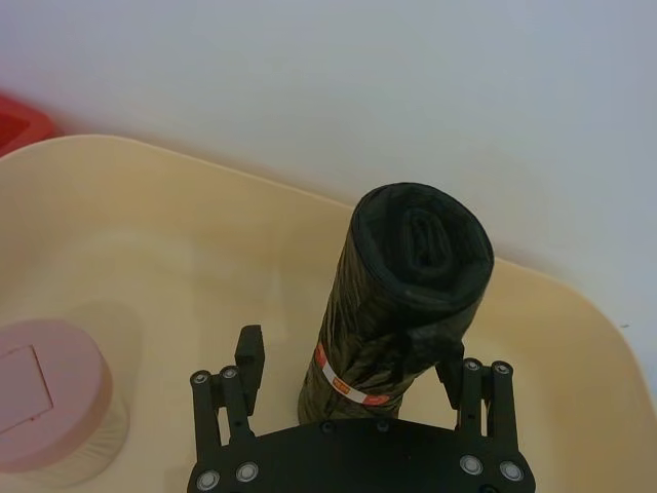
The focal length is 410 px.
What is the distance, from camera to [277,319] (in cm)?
25.6

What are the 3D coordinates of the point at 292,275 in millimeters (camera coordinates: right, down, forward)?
(-25, 19, 267)

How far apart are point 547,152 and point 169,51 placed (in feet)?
0.639

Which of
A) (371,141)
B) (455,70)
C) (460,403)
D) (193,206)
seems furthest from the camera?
(193,206)

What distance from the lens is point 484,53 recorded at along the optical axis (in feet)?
0.564

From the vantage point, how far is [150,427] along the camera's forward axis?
209 millimetres

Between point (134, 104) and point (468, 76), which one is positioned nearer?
point (468, 76)

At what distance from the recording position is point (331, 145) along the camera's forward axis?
0.737 ft

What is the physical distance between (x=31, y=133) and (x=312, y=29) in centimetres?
17.8

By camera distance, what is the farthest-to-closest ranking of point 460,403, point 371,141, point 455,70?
point 371,141 > point 455,70 > point 460,403

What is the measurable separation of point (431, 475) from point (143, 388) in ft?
0.578

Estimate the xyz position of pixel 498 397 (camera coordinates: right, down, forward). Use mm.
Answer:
(57, 51, 135)

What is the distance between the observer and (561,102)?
17.9 cm

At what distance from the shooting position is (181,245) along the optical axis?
264mm

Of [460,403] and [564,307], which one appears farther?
[564,307]

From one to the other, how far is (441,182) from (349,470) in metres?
0.167

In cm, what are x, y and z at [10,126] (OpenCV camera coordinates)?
(-19.2, -7.2, 24.0)

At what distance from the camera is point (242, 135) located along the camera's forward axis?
0.230 m

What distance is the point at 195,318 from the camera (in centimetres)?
24.5

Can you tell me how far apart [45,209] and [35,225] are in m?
0.011

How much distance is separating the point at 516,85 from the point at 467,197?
0.068 metres

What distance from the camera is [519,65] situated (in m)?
0.172

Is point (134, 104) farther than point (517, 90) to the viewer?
Yes
